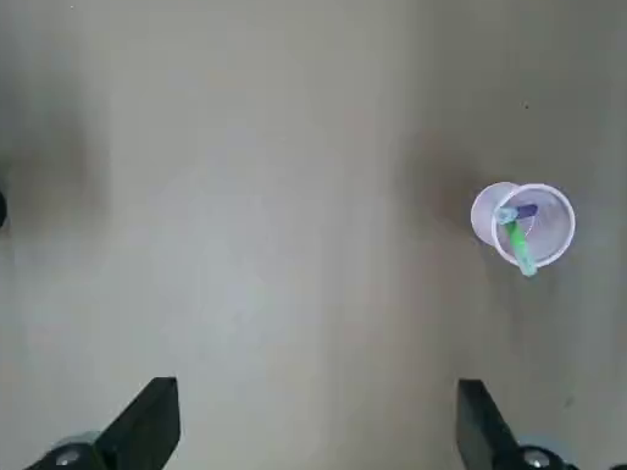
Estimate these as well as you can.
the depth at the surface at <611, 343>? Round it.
60 cm
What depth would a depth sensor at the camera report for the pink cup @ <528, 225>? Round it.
55 cm
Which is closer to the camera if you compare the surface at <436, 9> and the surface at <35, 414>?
The surface at <436, 9>
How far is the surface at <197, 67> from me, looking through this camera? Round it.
57 cm
